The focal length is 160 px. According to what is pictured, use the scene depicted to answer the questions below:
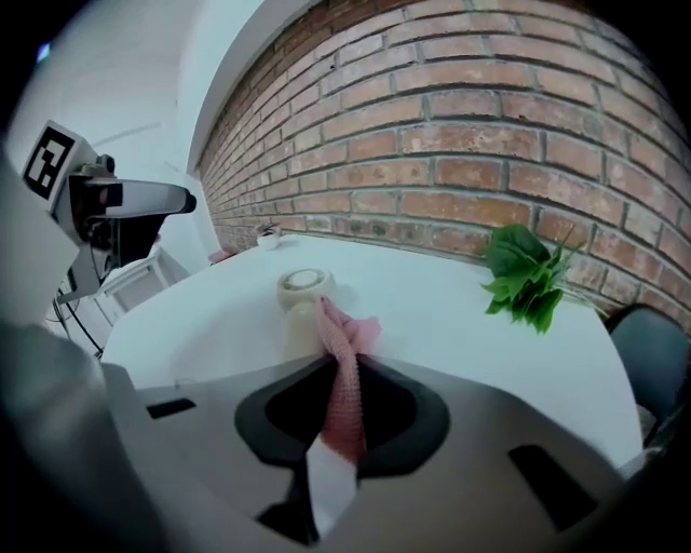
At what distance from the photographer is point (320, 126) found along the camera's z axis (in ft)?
1.030

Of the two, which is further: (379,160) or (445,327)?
(379,160)

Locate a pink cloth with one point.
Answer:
[343,374]

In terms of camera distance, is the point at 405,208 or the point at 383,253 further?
the point at 383,253

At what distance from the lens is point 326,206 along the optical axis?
1.364 feet

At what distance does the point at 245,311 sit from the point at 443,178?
0.376m

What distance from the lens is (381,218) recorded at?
1.107ft

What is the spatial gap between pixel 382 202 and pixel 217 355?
36.9cm

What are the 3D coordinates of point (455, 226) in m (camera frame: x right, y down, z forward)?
(0.195, -0.084, 0.252)

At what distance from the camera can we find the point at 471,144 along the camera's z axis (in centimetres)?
17.5

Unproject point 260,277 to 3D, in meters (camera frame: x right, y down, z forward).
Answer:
(-0.163, 0.006, 0.295)

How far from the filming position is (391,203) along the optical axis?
0.308 metres

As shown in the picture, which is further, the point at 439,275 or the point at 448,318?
the point at 439,275

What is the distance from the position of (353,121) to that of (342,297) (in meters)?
0.353

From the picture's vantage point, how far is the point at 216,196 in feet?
3.428

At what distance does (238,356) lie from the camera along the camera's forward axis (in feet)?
0.464

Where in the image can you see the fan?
(305,290)

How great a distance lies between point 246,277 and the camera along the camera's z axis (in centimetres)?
30.1

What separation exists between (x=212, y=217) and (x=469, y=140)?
6.936 feet
